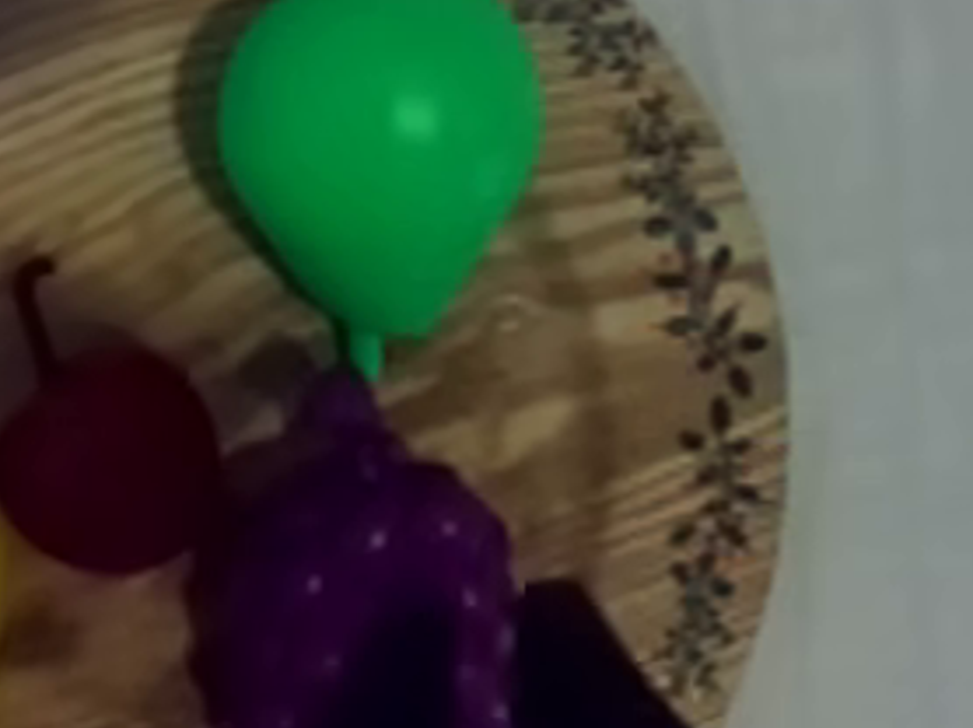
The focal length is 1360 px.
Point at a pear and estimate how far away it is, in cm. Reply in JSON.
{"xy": [383, 124], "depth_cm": 27.5}
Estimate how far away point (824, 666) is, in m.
0.394
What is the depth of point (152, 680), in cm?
32.9
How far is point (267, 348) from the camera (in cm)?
32.8
